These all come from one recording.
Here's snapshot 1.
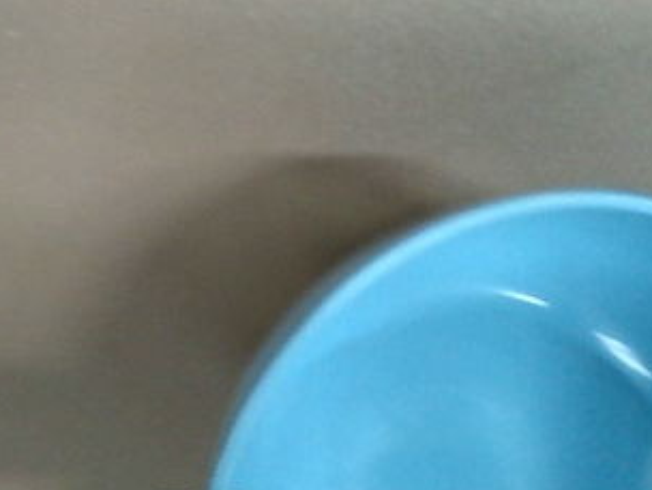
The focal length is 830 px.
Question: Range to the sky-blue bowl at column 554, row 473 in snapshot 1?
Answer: 20.0 cm

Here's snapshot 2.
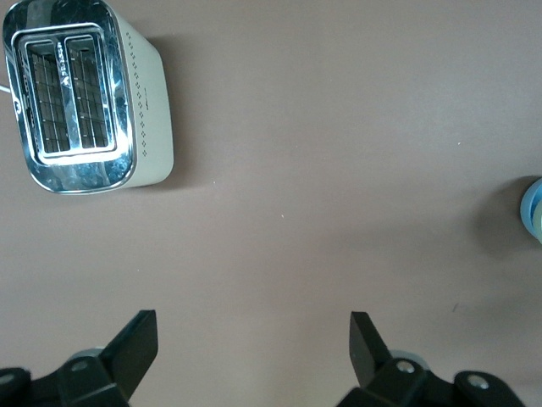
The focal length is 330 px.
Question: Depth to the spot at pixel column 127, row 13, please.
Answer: 57.1 cm

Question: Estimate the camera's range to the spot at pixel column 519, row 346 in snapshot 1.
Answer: 19.5 cm

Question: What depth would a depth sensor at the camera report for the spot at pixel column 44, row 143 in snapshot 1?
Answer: 17.1 cm

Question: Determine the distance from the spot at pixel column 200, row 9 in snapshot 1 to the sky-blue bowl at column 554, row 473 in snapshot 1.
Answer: 13.3 cm

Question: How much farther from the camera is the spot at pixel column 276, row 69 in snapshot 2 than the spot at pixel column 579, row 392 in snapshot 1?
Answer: 37.6 cm

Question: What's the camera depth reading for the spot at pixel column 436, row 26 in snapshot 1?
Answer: 18.3 cm

